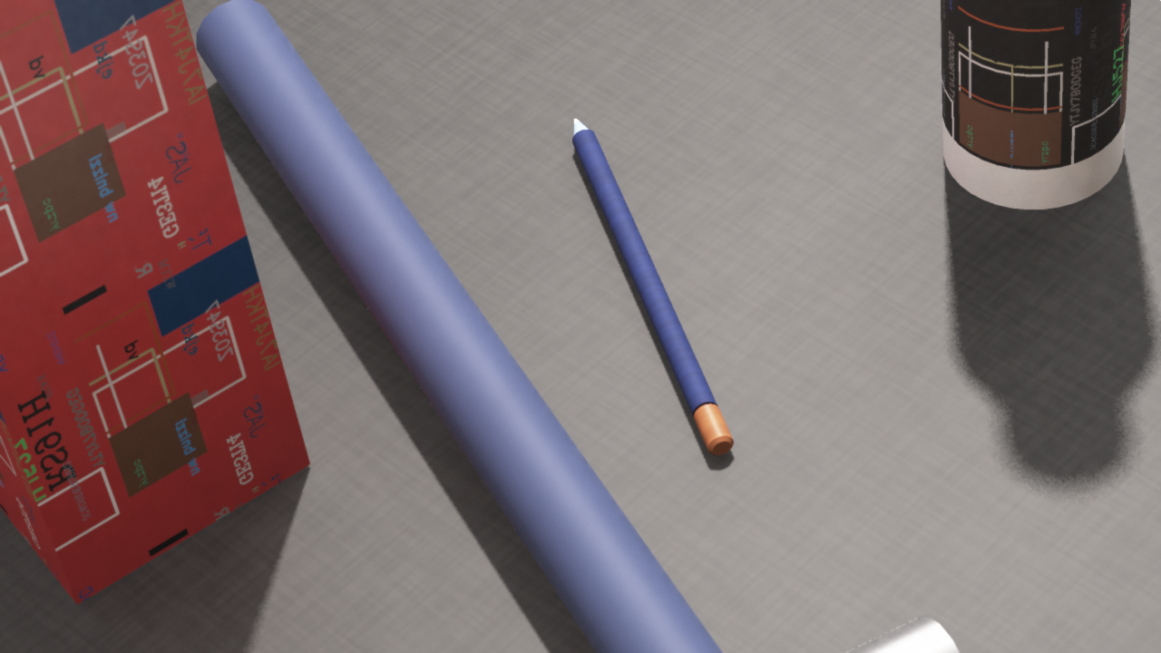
1. Work out how far the surface at 1092,39 is from the camera's viewpoint. Measure in centimeters. A rough figure will do.
It's about 70 cm away.
2. Depth of the pen located at 652,293 from the viewer in centimeters? A rough figure will do.
I'd estimate 72 cm.
3. how far is the surface at 335,619 from the pen located at 652,293 in real life
Measure in centimeters. A rough figure will do.
It comes to 13 cm.
4. is the surface at 63,209 nearer to camera compared to the surface at 229,155
Write 1 for yes and 0 for no.
1
